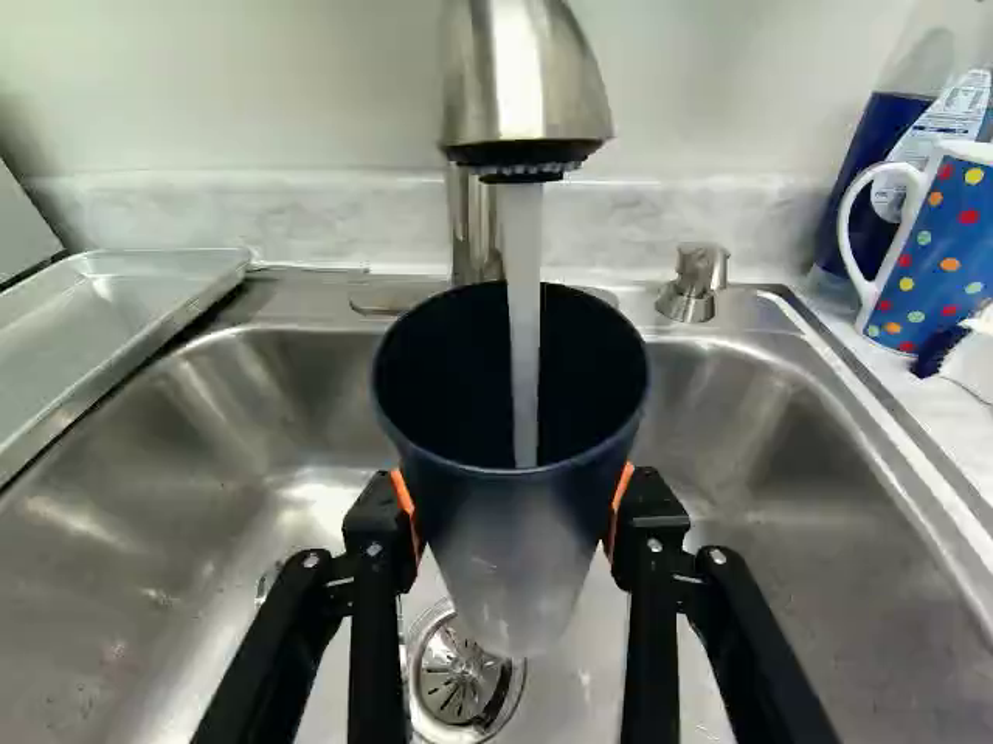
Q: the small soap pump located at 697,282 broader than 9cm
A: no
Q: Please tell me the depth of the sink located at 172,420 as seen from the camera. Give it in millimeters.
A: Its depth is about 308mm.
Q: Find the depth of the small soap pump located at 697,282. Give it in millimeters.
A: Its depth is about 322mm.
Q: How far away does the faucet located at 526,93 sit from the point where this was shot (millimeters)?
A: Around 90mm.
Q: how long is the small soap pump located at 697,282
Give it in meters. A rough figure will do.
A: It's about 0.07m long.
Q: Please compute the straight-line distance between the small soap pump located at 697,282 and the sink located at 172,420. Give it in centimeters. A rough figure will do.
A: That's roughly 47cm.
